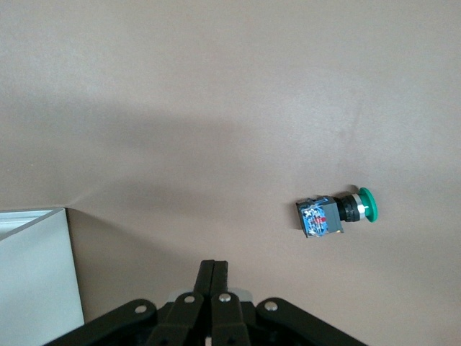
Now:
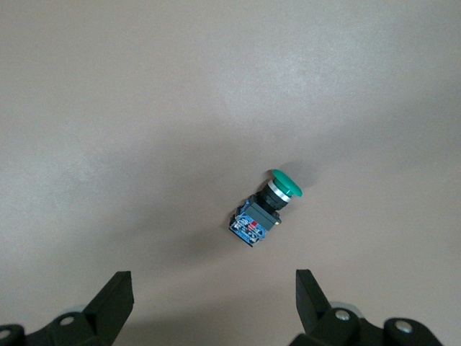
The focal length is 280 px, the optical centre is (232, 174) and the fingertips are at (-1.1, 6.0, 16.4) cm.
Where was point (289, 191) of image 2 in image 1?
[371, 211]
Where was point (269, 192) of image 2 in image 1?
[352, 203]
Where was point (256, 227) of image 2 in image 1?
[322, 223]
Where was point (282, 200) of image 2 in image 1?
[358, 215]
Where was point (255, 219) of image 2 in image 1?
[325, 217]
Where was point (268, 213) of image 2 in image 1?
[339, 218]
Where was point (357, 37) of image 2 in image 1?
out of view
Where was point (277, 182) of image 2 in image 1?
[365, 198]
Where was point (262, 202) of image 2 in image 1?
[340, 207]
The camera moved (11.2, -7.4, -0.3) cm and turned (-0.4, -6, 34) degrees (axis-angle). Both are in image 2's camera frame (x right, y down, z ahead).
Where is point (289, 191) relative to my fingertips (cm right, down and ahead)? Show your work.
Same point in image 1: (371, 211)
Lens distortion: small
With the camera's turn undone = (371, 211) rotated by (0.4, 6, -34) degrees = (404, 113)
Parallax in x = 404 - 289 = 115 px
Pixels from centre = 404 - 232 = 172 px
Depth = (focal length × move right - pixels from centre × move ahead) / parallax = (280 × 11.2 - 172 × (-0.3)) / 115 = (3136 - (-51.6)) / 115 = 3187.6 / 115 = 27.7 cm
Right of the camera = (x - centre x) × depth / focal length = (289 - 232) × 27.7 / 280 = 5.6 cm
Down from the camera = (y - centre y) × depth / focal length = (191 - 174) × 27.7 / 280 = 1.7 cm
Offset = (right, down, depth) - fingertips = (5.6, 1.7, 27.7) - (-1.1, 6.0, 16.4) = (6.7, -4.3, 11.3) cm
Between the fingers? no
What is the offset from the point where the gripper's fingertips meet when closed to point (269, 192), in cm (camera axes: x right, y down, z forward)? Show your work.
Same point in image 1: (352, 203)
Lens distortion: small
With the camera's turn undone = (352, 203) rotated by (0.4, 6, -34) degrees = (382, 118)
Parallax in x = 382 - 269 = 113 px
Pixels from centre = 382 - 232 = 150 px
Depth = (focal length × move right - pixels from centre × move ahead) / parallax = (280 × 11.2 - 150 × (-0.3)) / 113 = (3136 - (-45)) / 113 = 3181 / 113 = 28.2 cm
Right of the camera = (x - centre x) × depth / focal length = (269 - 232) × 28.2 / 280 = 3.7 cm
Down from the camera = (y - centre y) × depth / focal length = (192 - 174) × 28.2 / 280 = 1.8 cm
Offset = (right, down, depth) - fingertips = (3.7, 1.8, 28.2) - (-1.1, 6.0, 16.4) = (4.8, -4.2, 11.8) cm
Between the fingers? no
